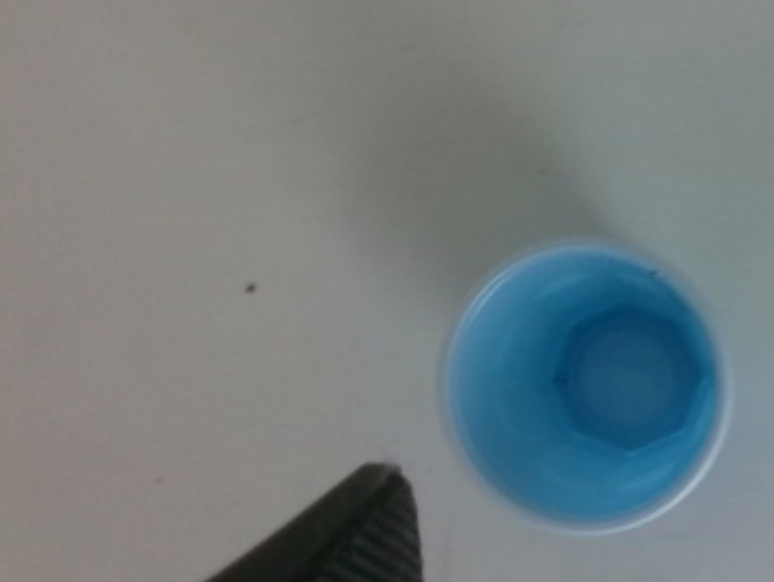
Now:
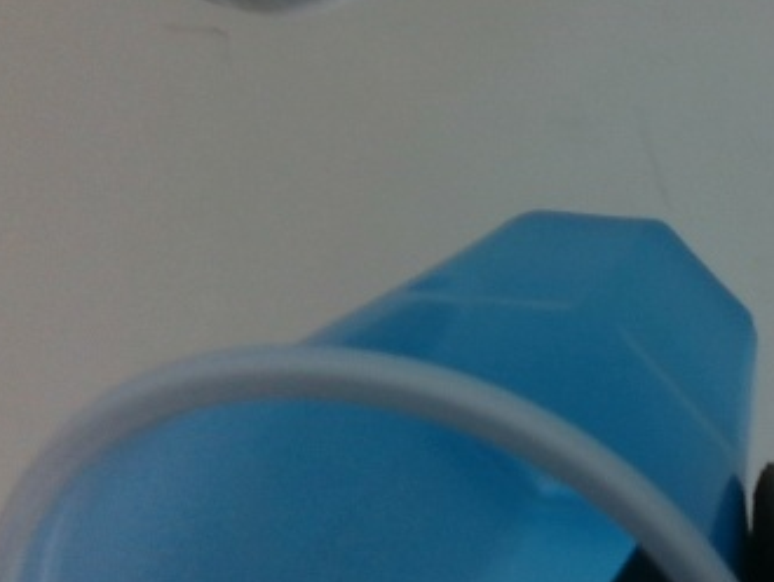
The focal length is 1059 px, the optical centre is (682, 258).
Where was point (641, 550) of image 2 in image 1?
on the gripper
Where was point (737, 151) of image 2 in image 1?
out of view
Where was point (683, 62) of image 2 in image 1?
out of view
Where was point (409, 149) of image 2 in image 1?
out of view
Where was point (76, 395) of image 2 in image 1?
out of view
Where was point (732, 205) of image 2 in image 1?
out of view
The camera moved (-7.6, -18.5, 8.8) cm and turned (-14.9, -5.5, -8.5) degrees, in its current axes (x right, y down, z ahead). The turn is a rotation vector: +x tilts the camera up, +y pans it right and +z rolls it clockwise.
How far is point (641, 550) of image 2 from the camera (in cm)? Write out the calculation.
In image 1: it moves with the camera, so can't triangulate
Estimated depth ≈ 9.5 cm
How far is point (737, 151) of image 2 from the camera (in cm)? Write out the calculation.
In image 1: out of view, so can't triangulate
Estimated depth ≈ 24.6 cm
